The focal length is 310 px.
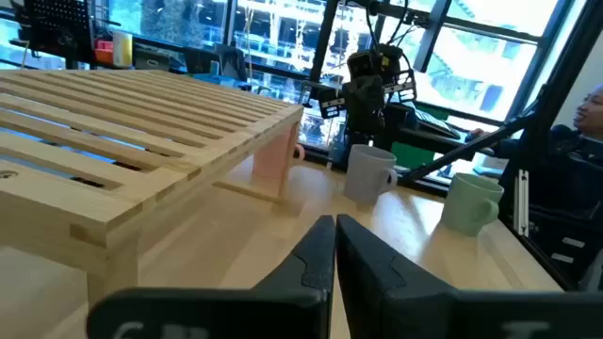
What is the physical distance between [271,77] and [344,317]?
3.111m

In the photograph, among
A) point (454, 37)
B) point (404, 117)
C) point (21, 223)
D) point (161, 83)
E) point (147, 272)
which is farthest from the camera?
point (454, 37)

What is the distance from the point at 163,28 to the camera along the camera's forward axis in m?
3.117

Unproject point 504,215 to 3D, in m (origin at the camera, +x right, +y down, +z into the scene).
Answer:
(0.474, 0.100, 0.716)

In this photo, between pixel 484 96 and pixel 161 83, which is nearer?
pixel 161 83

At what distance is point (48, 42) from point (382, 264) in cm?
202.7

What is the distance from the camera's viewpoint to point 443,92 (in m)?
3.185

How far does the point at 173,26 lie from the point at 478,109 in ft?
10.773

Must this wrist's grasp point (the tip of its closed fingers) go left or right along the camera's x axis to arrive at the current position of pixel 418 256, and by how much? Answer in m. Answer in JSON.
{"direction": "right", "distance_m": 0.168}

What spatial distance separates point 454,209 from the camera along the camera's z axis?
595 millimetres

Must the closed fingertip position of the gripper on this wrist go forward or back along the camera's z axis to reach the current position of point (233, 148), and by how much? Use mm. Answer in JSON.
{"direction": "forward", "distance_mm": 110}

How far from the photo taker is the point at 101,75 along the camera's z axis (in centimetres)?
34.5

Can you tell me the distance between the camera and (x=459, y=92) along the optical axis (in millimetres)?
3166

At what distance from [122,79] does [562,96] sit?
0.804 m

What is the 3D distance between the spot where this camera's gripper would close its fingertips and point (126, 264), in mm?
90

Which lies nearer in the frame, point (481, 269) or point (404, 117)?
point (481, 269)

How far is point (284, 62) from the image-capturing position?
3152 mm

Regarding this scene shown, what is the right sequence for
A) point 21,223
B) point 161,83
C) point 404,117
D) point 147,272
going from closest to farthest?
point 21,223 → point 147,272 → point 161,83 → point 404,117

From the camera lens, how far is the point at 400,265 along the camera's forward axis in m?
0.068

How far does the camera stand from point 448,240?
54.4cm

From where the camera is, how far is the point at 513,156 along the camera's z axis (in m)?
0.702

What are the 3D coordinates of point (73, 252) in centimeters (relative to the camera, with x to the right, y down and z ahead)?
(-8.9, 3.1, 11.7)

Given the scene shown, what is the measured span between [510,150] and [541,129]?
78 millimetres

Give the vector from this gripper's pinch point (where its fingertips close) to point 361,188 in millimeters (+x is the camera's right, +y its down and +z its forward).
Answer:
(103, 12, 495)

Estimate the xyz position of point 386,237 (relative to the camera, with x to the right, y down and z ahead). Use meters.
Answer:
(0.136, 0.107, 0.503)

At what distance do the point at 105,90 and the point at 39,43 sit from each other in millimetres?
1740

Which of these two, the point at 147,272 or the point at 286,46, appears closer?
the point at 147,272
